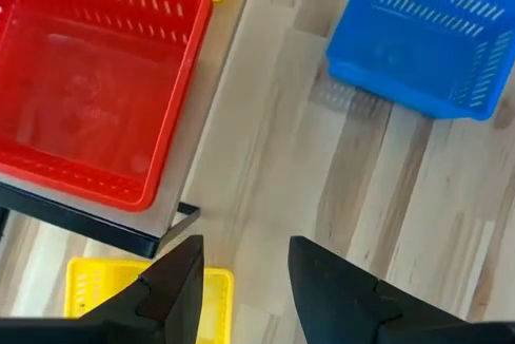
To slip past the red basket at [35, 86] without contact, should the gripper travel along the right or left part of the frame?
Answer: right
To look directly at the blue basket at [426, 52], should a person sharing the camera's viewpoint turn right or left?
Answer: right
